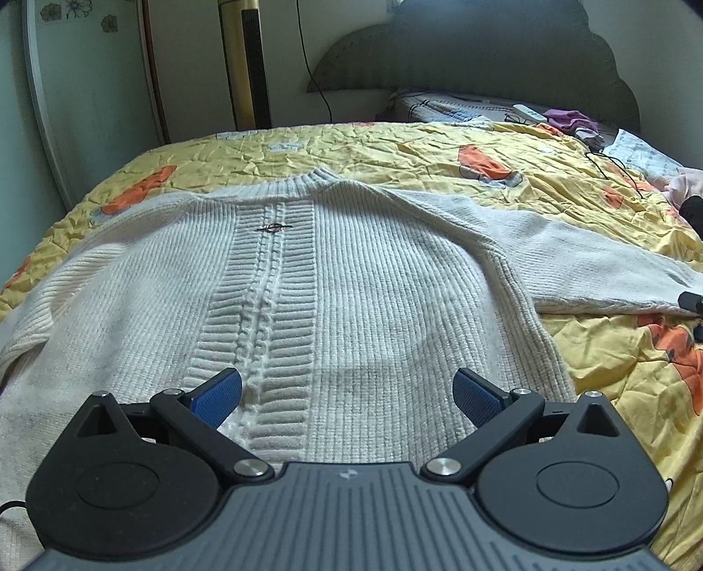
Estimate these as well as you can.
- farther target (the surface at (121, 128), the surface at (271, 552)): surface at (121, 128)
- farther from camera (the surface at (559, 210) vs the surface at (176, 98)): surface at (176, 98)
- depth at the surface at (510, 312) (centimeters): 22
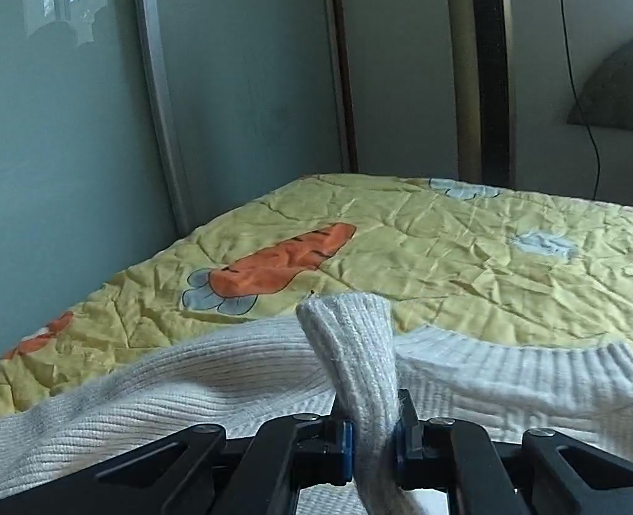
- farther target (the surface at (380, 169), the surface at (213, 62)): surface at (380, 169)
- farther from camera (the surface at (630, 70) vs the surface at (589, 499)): surface at (630, 70)
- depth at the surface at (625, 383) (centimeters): 22
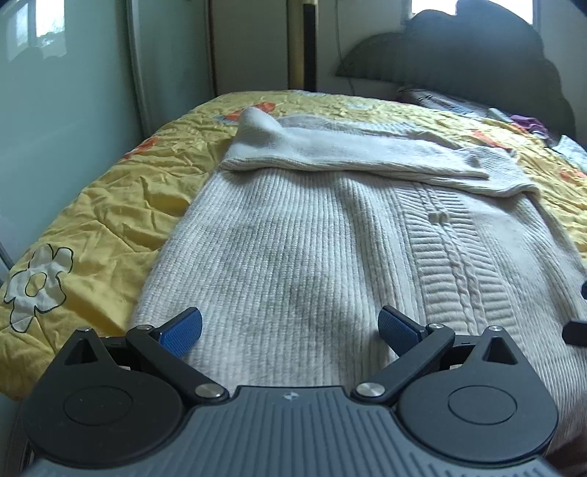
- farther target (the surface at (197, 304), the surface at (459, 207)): surface at (459, 207)
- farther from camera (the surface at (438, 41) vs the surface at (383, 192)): surface at (438, 41)
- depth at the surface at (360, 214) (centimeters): 24
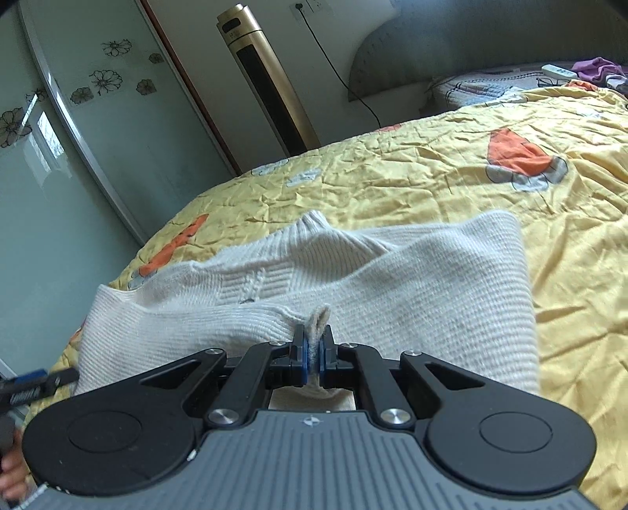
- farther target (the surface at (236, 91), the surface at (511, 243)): surface at (236, 91)
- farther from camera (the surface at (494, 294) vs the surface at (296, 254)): surface at (296, 254)
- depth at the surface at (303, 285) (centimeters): 26
